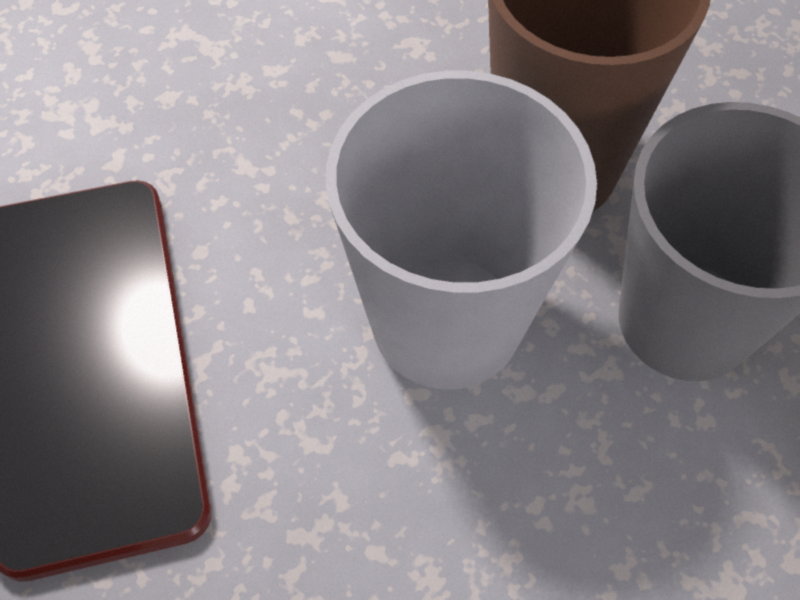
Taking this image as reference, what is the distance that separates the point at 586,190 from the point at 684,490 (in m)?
0.12

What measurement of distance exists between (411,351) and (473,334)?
0.03m

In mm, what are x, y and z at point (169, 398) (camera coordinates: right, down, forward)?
(-78, 33, 348)

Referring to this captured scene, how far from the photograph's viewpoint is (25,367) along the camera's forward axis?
35.3 centimetres

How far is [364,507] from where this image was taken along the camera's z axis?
1.110ft

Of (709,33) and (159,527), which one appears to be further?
(709,33)

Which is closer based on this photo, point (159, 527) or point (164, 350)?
point (159, 527)

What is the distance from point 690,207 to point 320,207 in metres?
0.14

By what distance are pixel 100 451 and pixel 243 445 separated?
0.05 meters

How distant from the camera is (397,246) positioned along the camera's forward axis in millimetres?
363

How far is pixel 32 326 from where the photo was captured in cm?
36.1

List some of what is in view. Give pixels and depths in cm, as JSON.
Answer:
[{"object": "cup", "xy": [722, 227], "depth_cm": 36.0}]

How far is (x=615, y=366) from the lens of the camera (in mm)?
363

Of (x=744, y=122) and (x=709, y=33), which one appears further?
(x=709, y=33)

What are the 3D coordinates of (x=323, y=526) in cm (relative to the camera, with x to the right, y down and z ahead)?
(-2.5, 7.4, 33.5)

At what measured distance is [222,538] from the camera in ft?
1.09

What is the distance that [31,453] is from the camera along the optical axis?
33.8 cm

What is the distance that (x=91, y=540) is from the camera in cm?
32.4
